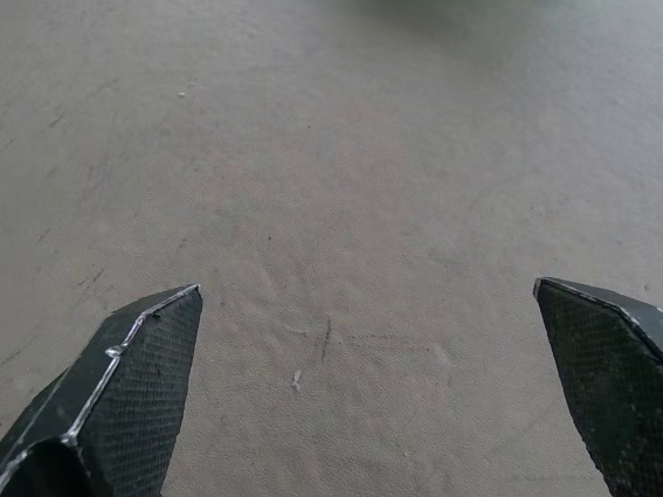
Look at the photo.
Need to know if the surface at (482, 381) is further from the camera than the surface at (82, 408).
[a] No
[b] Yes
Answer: b
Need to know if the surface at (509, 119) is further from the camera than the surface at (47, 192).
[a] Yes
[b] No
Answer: a
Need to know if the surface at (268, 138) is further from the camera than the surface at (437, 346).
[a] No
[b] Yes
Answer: b
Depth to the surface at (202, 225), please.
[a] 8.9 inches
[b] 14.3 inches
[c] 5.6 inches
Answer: c
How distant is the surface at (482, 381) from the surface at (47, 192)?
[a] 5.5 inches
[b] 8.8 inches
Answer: a
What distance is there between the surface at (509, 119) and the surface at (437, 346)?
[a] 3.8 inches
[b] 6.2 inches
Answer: a
